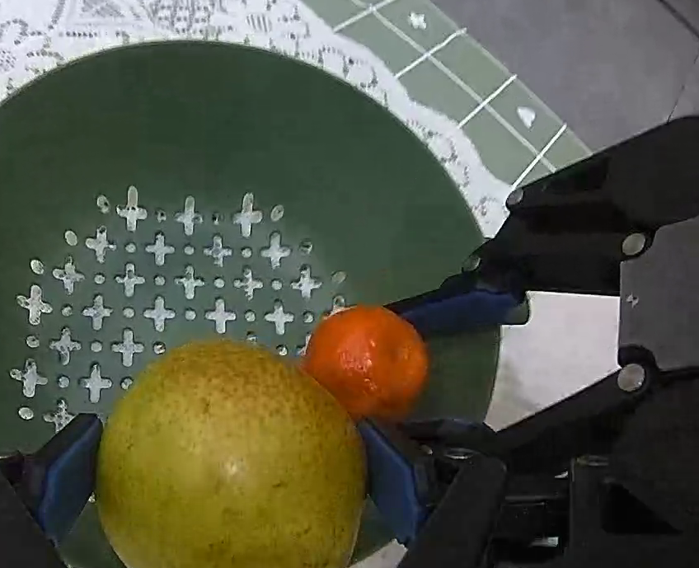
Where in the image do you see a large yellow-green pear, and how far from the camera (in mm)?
[230,466], 110 mm

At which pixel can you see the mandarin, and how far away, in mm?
[366, 361], 194 mm

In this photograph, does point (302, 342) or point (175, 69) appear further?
point (302, 342)

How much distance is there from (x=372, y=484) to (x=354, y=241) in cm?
15.5

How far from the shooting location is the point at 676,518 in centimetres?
7.9

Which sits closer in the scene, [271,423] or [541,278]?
[271,423]

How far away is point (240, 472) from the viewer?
0.11m

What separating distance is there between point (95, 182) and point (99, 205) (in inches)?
0.54

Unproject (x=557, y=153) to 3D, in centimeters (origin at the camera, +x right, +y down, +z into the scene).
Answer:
(14.3, -8.6, 39.5)

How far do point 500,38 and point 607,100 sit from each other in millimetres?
269

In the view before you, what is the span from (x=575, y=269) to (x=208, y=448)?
116 mm

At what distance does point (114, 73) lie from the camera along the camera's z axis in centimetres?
21.1

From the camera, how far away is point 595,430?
13.5cm

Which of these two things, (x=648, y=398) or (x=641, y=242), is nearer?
(x=648, y=398)

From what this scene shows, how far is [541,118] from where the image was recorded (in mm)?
406

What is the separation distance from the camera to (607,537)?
0.07m

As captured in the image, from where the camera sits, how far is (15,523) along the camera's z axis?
7.1cm

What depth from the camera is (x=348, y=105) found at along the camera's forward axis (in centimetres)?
24.1

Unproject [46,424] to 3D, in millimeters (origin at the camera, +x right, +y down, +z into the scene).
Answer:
(-116, 56, 214)
